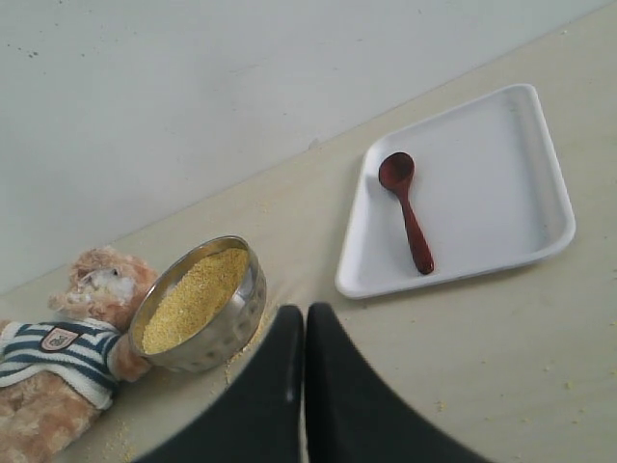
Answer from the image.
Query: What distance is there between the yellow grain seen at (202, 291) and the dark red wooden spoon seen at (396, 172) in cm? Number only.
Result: 23.8
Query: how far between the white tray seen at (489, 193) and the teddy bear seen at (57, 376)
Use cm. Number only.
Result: 42.6
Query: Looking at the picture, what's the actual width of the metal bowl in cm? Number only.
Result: 12.3
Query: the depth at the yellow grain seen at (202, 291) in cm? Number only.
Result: 48.1
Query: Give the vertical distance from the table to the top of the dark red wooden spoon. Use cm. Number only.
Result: 1.9
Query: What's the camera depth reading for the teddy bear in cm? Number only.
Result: 44.2
